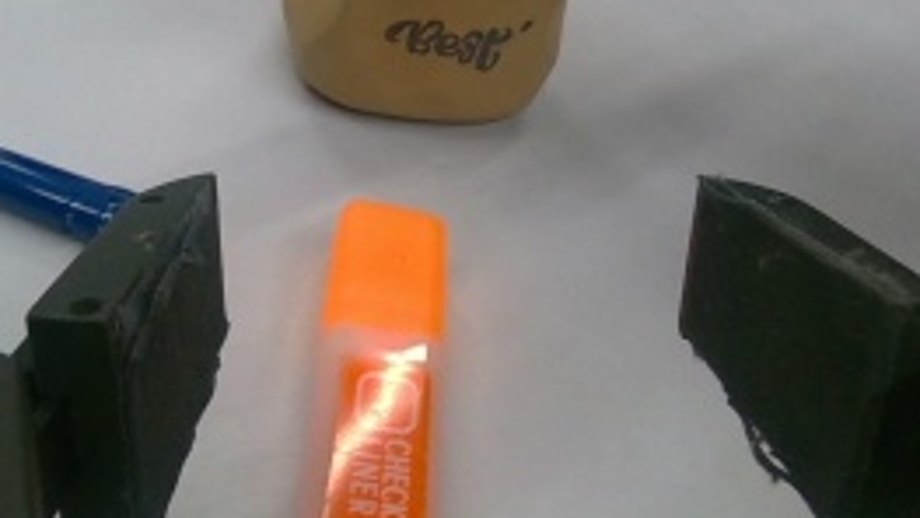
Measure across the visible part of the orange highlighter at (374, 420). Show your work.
Physical size ≈ 2.1 cm
Endpoints: (319, 417), (427, 423)
Size in the image = √((427 − 319)² + (423 − 417)²) = 108 px
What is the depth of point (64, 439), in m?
0.069
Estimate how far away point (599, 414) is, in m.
0.173
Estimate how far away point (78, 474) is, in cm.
7.1
